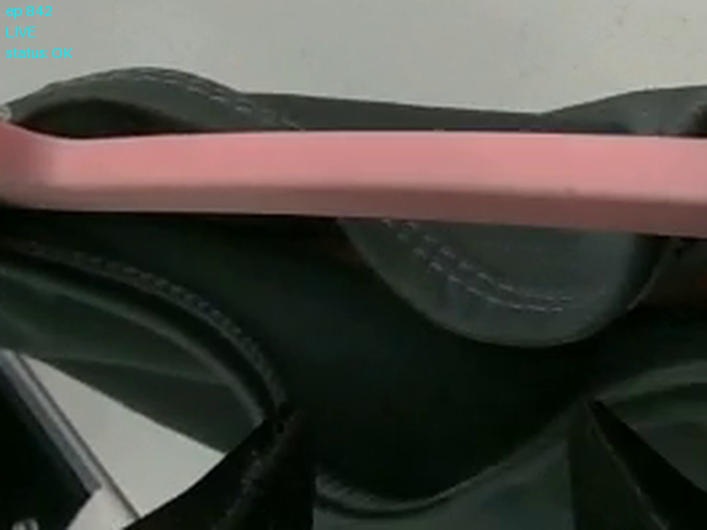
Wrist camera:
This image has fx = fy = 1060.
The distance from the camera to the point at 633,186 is 0.120 meters.
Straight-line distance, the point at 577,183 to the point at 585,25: 0.374 meters.
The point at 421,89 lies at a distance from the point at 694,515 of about 0.427 meters.
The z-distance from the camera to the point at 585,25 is 0.474 meters.
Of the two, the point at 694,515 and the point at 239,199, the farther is the point at 239,199.
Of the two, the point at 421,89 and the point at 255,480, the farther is the point at 421,89.
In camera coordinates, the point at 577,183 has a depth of 0.122 meters.
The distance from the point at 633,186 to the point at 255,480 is 0.054 meters.
